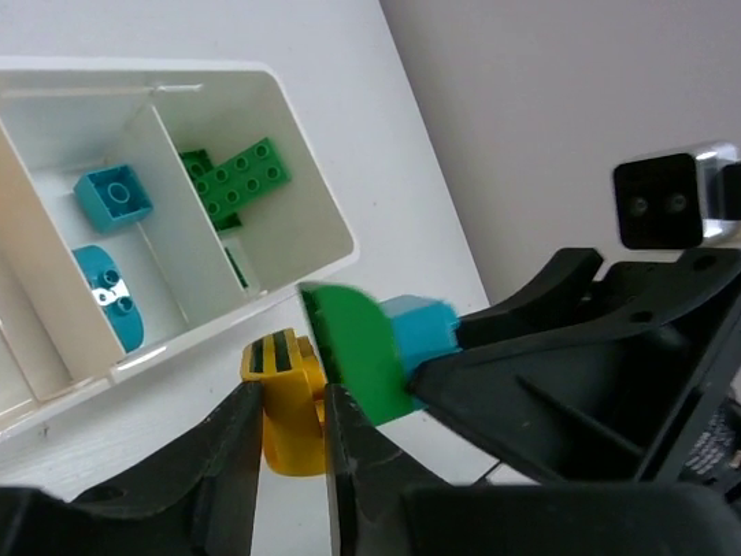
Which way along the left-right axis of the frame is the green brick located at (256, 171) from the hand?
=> left
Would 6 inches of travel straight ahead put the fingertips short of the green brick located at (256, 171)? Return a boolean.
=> true
